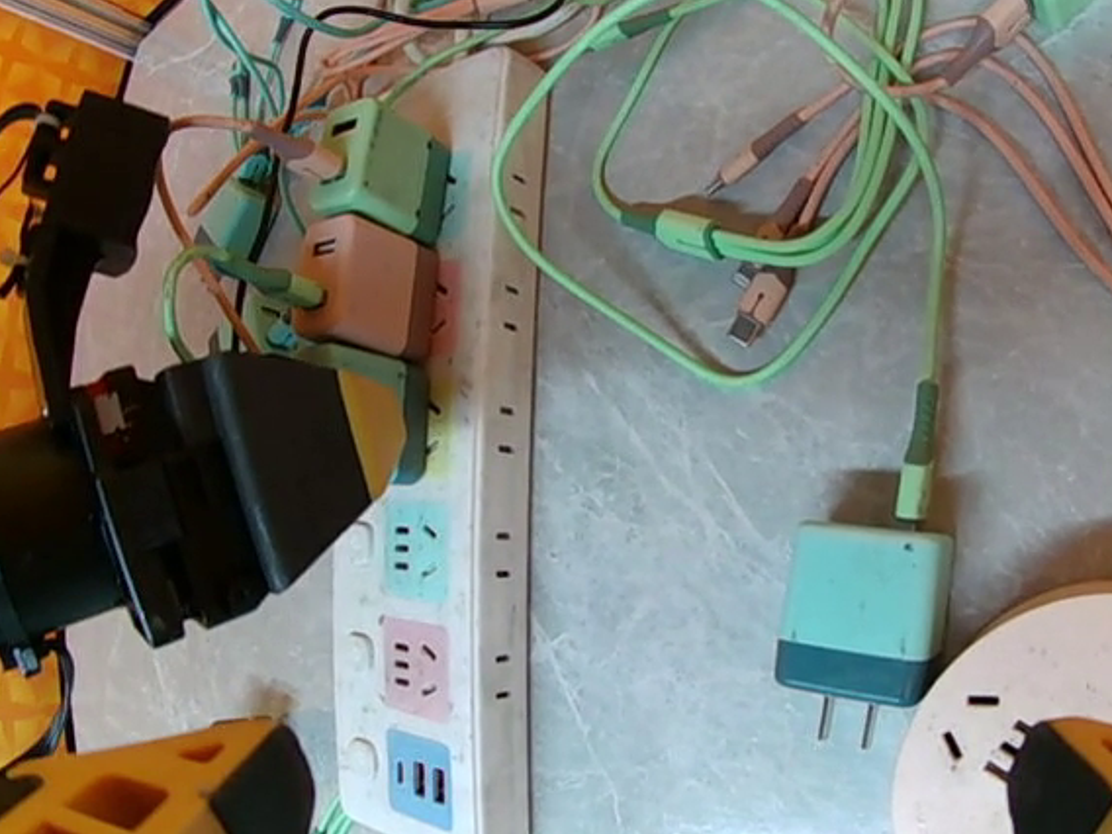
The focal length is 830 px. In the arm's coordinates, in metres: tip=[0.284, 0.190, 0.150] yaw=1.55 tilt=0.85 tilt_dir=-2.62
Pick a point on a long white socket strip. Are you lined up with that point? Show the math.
Long white socket strip: at (482, 345)
Spot straight below the gripper: (909, 631)
Error right in the image ≈ -0.138 m
Error up in the image ≈ 0.088 m
Image right, in the arm's axes = (cos(yaw), sin(yaw)) = (cos(1.55), sin(1.55)) = (0.021, 1.000)
Image up, in the arm's axes = (-sin(yaw), cos(yaw)) = (-1.000, 0.021)
Move = error right × image right + error up × image up = -0.138 × (0.021, 1.000) + 0.088 × (-1.000, 0.021) = (-0.091, -0.136) m
Goal = tip + move = (0.284, 0.190) + (-0.091, -0.136) = (0.193, 0.054) m
Distance to move = √((-0.091)² + (-0.136)²) = 0.164 m
Lined up (within 0.02 m)? 0.164 ≥ 0.02, so no
